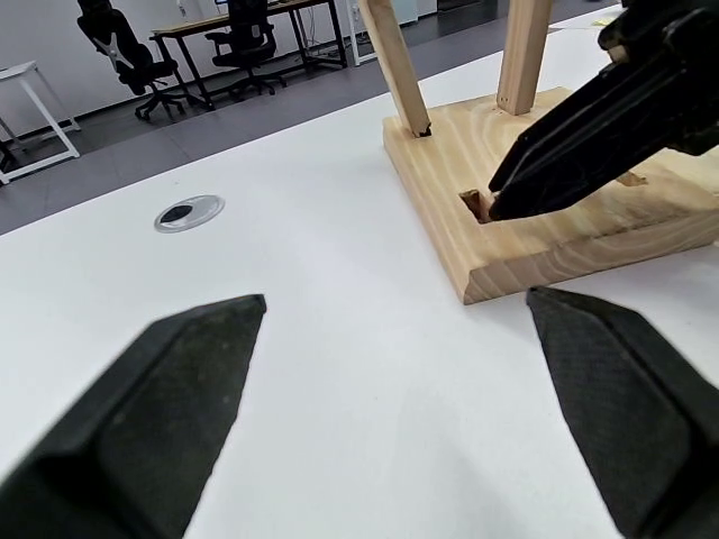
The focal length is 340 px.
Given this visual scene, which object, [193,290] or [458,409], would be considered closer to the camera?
[458,409]

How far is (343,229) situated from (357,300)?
0.277 feet

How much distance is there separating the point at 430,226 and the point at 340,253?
67mm

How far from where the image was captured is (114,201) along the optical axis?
0.363 m

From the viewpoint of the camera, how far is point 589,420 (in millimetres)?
70

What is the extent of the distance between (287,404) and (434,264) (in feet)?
0.401

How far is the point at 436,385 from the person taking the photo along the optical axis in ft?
0.509

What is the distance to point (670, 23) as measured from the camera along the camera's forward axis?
0.122m

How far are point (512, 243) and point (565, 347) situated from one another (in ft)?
0.358

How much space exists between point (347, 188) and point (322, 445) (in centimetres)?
23.9

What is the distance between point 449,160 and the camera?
250mm

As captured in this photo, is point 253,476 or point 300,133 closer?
point 253,476

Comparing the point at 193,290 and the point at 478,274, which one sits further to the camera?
the point at 193,290

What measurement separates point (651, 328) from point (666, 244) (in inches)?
6.55

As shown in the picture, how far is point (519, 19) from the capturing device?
9.87 inches

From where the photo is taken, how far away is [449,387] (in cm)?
15.3

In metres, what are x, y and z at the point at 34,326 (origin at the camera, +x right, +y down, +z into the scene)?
(-0.235, 0.026, 0.230)

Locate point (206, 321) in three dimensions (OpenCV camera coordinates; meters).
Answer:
(-0.036, 0.007, 0.071)

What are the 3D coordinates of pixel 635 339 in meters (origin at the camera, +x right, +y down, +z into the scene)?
(0.045, 0.009, 0.060)

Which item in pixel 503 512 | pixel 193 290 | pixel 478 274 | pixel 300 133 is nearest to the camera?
pixel 503 512

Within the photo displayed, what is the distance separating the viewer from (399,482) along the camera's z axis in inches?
5.02

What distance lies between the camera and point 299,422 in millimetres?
151

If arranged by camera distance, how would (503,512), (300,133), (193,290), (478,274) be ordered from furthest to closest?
(300,133) > (193,290) > (478,274) > (503,512)
